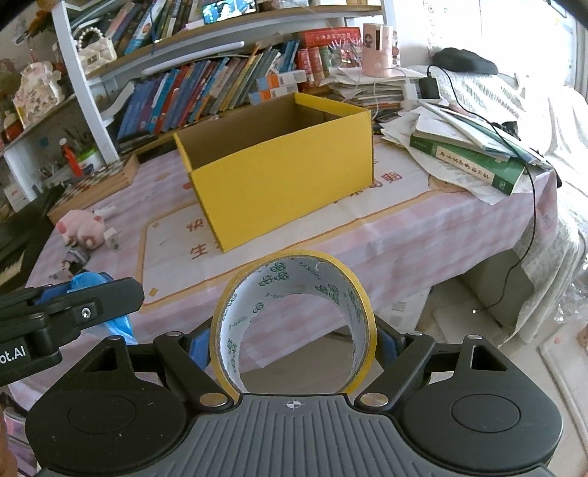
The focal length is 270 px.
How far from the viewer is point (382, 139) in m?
0.510

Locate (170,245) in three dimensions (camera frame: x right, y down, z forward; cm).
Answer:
(-18.5, -1.2, 37.7)

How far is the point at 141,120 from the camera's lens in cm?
68.5

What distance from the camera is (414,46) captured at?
958mm

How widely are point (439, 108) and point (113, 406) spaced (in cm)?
75.1

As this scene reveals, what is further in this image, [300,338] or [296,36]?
[296,36]

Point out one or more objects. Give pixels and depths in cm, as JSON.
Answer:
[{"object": "tape roll", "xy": [294, 323], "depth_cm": 36.5}]

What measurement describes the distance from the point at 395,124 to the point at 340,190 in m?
0.299

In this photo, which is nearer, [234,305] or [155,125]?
[234,305]

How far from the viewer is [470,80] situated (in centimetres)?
90.1

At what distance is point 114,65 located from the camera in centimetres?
49.7

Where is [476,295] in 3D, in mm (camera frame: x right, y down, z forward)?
(781, 182, 985)

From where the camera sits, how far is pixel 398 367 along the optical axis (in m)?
0.071

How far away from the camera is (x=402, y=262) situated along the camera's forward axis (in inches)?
14.41

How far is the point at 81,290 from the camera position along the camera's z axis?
0.330 ft

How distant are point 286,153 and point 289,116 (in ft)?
0.759

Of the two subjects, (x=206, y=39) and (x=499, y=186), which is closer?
(x=499, y=186)

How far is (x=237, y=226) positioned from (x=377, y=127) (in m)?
0.408
